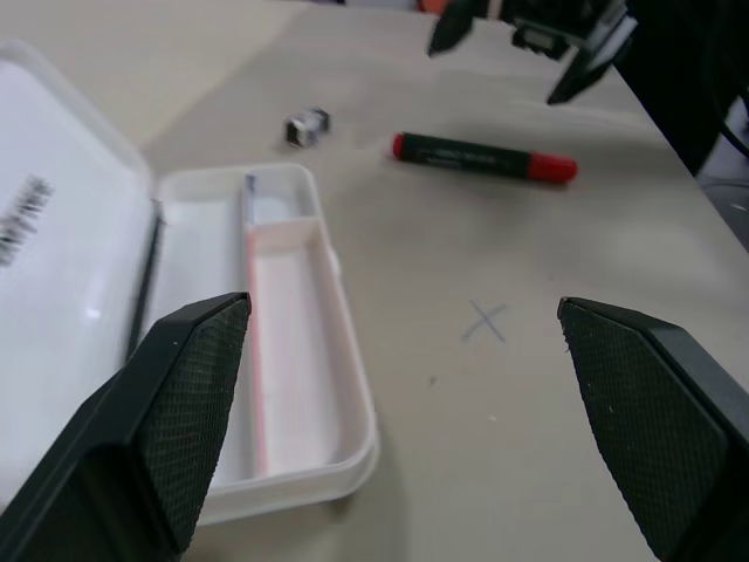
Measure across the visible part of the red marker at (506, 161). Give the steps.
Real size ~ 12.4 cm
Edge pixels: (392, 145), (576, 172)
Size in pixels = sqrt((576 - 392)**2 + (172 - 145)**2) = 186 px
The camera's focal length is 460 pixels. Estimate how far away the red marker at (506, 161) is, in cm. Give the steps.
Depth = focal length * real size / size in pixels = 460 * 12.4 / 186 = 30.7 cm
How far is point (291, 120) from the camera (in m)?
0.32
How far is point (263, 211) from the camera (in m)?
0.26
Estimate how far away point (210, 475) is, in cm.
7.9
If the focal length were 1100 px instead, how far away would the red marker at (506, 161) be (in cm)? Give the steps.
Depth = focal length * real size / size in pixels = 1100 * 12.4 / 186 = 73.3 cm
